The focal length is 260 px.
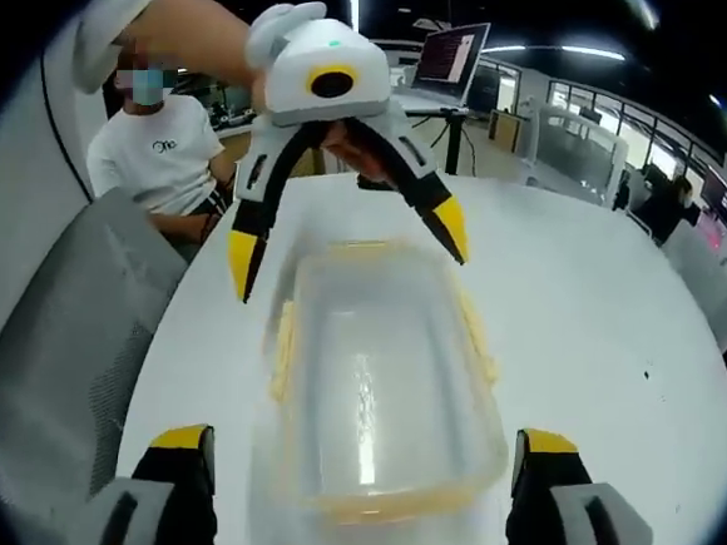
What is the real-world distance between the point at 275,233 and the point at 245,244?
0.20 metres

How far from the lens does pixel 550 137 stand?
830 millimetres

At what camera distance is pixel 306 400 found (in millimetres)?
184

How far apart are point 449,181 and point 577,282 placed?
1.071 feet

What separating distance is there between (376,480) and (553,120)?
1.30 m

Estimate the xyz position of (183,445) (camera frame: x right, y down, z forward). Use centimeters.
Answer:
(-6.5, 6.0, 6.2)

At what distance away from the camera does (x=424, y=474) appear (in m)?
0.14

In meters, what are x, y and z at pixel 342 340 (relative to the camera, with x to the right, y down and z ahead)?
(-0.018, 0.060, 0.227)

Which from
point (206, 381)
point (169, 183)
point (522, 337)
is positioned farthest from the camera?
point (169, 183)

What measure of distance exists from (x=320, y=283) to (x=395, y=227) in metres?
0.15

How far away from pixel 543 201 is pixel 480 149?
147.24 inches

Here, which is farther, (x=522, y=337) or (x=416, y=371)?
(x=522, y=337)

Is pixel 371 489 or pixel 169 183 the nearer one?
pixel 371 489

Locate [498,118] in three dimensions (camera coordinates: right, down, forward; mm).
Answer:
(2421, -2883, 3757)

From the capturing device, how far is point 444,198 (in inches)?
7.02

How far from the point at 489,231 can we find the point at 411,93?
1.929 feet

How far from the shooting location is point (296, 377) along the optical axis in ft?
0.64

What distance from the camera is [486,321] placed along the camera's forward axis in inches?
9.52

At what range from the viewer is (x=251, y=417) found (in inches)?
6.70

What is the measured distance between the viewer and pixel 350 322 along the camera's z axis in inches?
9.51

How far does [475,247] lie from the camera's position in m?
0.33

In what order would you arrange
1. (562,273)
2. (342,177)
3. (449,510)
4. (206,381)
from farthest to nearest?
(342,177) → (562,273) → (206,381) → (449,510)

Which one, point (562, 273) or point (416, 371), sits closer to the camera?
point (416, 371)
